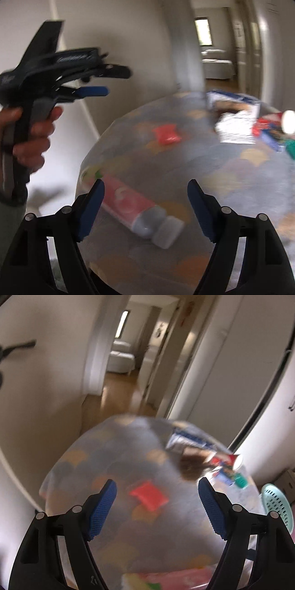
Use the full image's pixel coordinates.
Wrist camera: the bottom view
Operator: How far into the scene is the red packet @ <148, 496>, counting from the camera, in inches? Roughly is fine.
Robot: 10
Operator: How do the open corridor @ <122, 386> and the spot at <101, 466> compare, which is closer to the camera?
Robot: spot at <101, 466>
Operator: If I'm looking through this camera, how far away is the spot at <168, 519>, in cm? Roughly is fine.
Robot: 23
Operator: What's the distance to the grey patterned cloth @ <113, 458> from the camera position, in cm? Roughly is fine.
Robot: 30
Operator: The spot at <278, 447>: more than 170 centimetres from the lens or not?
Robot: No.
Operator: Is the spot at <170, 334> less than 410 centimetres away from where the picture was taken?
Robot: Yes.
